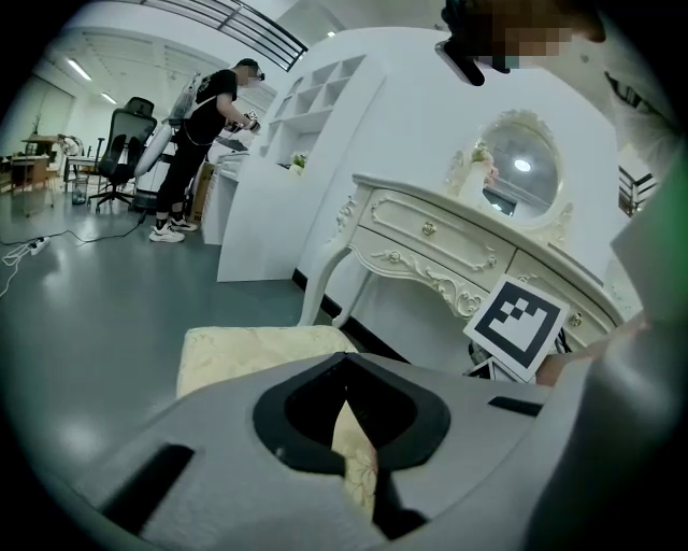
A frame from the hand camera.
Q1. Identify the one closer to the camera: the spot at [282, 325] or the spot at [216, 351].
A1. the spot at [216, 351]

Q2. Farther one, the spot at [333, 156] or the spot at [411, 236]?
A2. the spot at [333, 156]

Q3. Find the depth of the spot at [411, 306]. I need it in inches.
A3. 31.1 inches

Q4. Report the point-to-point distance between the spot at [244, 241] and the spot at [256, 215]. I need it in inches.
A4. 6.6 inches

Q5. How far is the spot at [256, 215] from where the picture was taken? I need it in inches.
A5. 32.9 inches

